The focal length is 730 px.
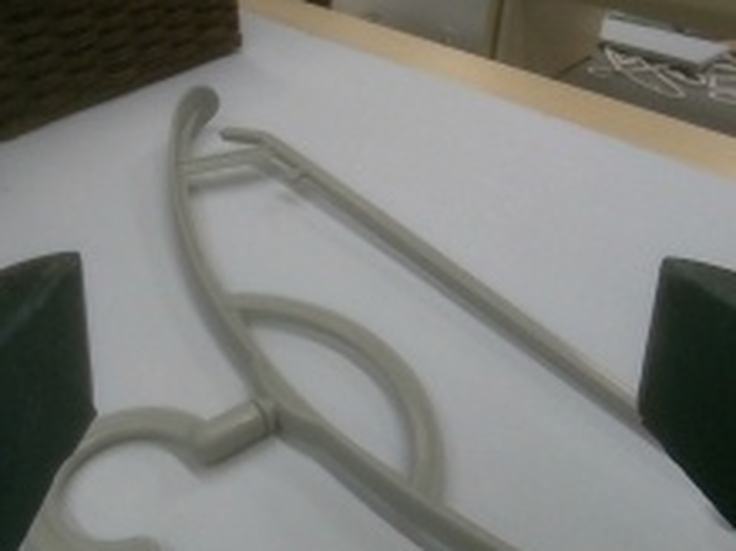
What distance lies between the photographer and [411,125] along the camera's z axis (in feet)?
1.407

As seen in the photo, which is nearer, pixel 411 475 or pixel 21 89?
pixel 411 475

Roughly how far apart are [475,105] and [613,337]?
20.8 cm

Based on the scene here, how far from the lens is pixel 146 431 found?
23.9cm

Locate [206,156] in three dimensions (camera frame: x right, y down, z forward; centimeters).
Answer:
(-8.6, -6.3, 37.8)

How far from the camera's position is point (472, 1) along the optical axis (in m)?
2.277

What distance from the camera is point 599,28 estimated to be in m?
2.204

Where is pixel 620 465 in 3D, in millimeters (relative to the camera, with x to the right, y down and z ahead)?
(79, 60, 244)

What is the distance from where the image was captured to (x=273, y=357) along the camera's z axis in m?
0.274

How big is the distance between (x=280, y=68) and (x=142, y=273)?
23.0 centimetres

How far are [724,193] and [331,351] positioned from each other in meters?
0.229

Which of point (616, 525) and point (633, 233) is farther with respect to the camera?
point (633, 233)

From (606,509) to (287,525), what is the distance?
0.315ft

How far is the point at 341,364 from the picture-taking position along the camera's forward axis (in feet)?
0.898

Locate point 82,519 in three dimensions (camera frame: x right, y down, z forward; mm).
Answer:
(-87, 74, 217)

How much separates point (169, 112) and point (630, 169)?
0.264 m

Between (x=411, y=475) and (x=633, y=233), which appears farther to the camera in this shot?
(x=633, y=233)

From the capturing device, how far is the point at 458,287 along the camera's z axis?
0.309 meters

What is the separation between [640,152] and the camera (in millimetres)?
411

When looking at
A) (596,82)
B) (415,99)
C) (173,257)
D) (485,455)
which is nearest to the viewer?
(485,455)

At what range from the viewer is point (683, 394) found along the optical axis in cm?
9.4

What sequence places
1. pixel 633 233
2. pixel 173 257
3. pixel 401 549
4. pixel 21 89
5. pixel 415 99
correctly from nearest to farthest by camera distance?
pixel 401 549 → pixel 173 257 → pixel 633 233 → pixel 21 89 → pixel 415 99
